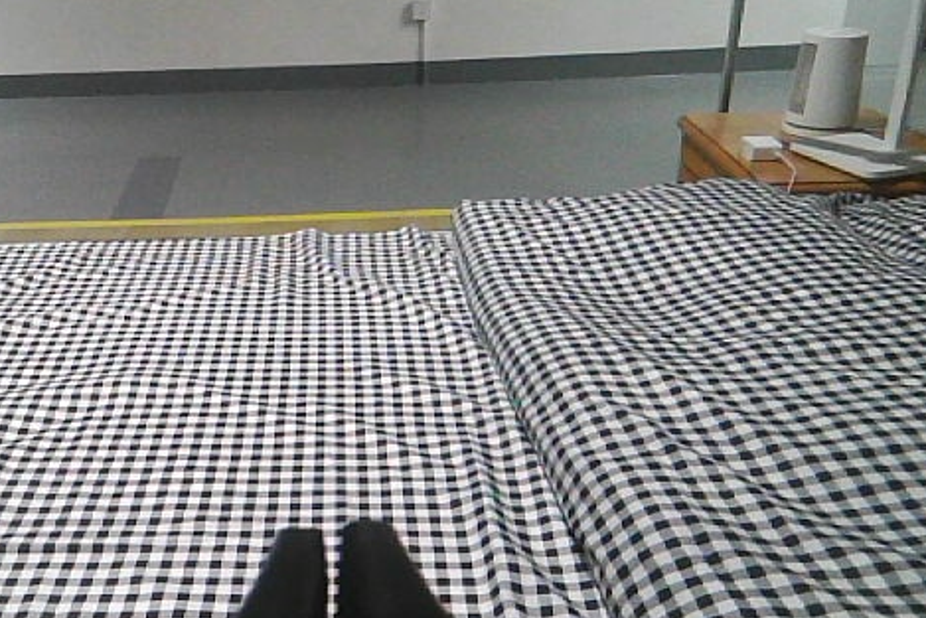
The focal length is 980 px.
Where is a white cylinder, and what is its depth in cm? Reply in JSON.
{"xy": [832, 54], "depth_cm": 185.9}
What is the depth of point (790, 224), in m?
1.242
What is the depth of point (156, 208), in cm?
334.4
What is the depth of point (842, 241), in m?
1.187
